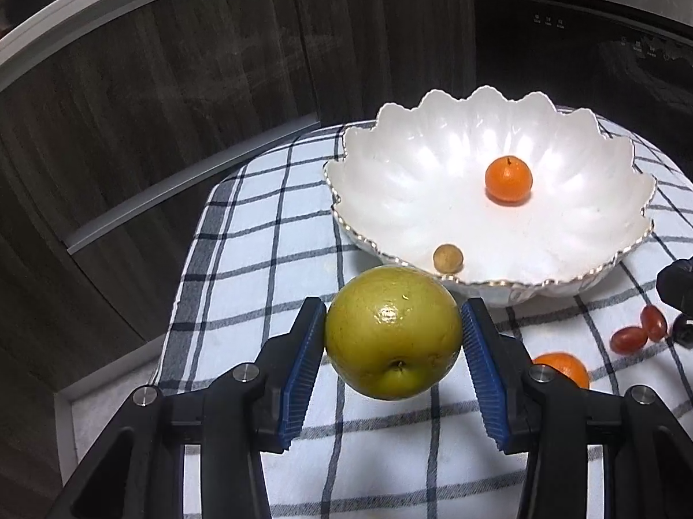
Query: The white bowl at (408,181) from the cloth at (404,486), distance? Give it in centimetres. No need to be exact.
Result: 28 centimetres.
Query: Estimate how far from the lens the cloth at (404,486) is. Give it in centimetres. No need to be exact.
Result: 16 centimetres.
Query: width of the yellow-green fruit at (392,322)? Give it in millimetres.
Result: 44 millimetres.
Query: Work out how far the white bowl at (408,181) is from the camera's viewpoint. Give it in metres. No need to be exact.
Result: 0.37 metres.
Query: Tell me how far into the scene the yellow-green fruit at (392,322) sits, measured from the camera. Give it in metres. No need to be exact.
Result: 0.10 metres.
